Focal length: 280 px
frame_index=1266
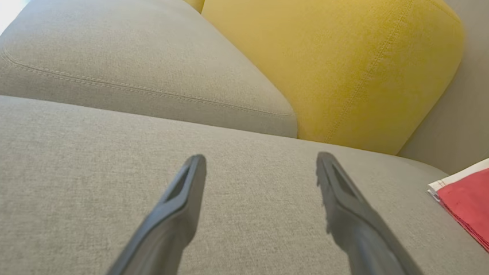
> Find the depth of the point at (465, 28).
671 millimetres.
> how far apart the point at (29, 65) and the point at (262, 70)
593 millimetres.
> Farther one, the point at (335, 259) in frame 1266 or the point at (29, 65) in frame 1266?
The point at (29, 65) in frame 1266.
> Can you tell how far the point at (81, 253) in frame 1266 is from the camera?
143 millimetres.
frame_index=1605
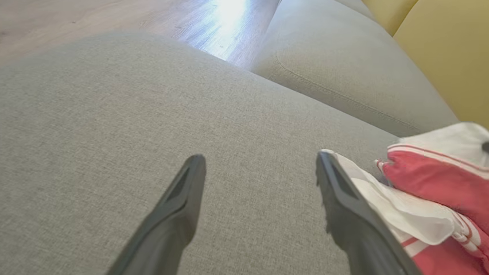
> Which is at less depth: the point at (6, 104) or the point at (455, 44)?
The point at (6, 104).
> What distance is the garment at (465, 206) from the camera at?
258 millimetres.
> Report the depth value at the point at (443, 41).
991 millimetres.
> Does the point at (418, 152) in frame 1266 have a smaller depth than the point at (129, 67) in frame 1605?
No.
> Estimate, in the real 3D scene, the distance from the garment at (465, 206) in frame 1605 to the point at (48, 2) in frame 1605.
1448 millimetres.
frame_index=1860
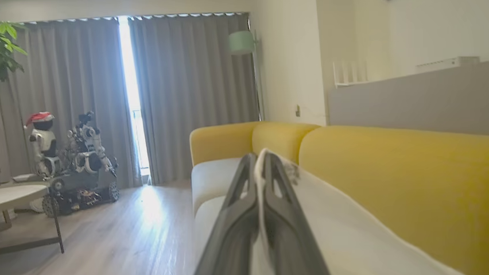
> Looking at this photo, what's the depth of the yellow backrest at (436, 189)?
660 millimetres.
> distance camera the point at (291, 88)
2454 millimetres.
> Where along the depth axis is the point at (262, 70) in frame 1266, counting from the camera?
853 millimetres.
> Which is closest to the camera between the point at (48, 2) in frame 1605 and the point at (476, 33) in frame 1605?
The point at (476, 33) in frame 1605.
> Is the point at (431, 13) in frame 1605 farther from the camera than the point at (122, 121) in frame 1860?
No.
